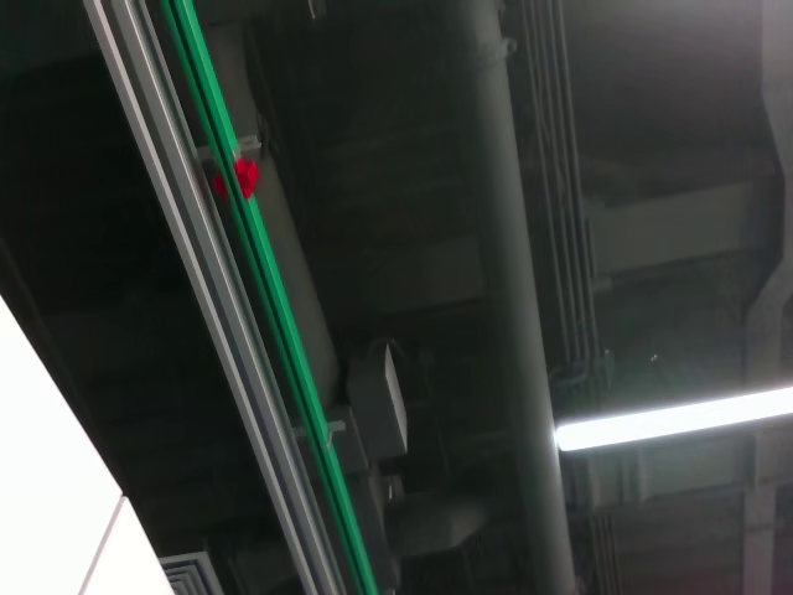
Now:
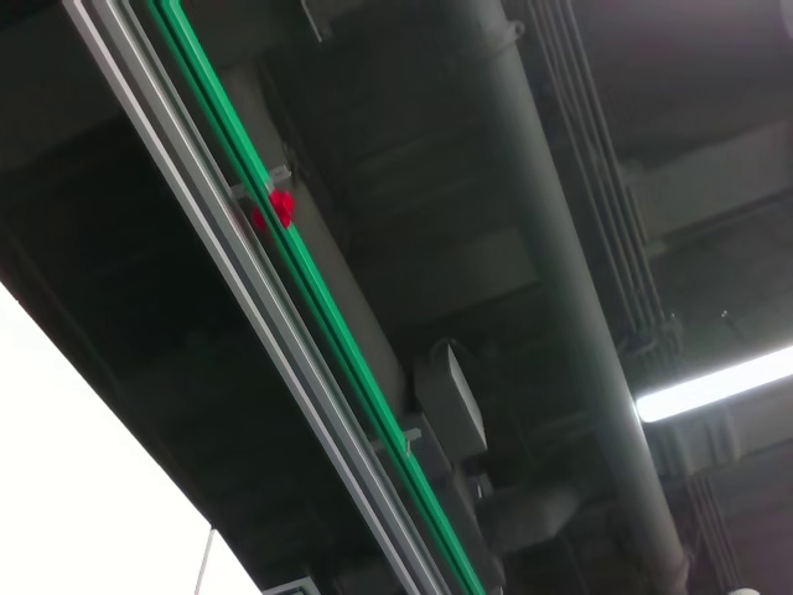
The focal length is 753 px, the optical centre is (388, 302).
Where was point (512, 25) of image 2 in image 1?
[505, 41]
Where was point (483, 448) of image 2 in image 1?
[403, 451]
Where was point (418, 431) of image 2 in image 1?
[342, 424]
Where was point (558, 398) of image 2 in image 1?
[483, 413]
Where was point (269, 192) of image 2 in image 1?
[235, 160]
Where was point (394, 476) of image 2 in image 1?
[310, 465]
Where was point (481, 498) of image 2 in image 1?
[391, 500]
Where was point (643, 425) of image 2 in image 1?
[560, 453]
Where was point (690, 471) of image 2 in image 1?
[596, 505]
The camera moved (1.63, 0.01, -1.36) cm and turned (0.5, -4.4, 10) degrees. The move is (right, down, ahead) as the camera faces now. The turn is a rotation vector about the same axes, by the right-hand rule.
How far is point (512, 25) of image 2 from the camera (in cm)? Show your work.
Match in image 1: (505, 41)
Lens distortion: small
Corrected for the turn = (505, 41) rotated by (-0.5, 4.4, -10) degrees = (517, 24)
Shift in x = 517 - 512 = 5 px, too small to triangulate
Depth ≈ 216.6 cm
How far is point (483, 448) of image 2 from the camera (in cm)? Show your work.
Match in image 1: (403, 451)
Lens distortion: small
Corrected for the turn = (403, 451) rotated by (-0.5, 4.4, -10) degrees = (487, 449)
Shift in x = 487 - 483 = 4 px, too small to triangulate
Depth ≈ 260.1 cm
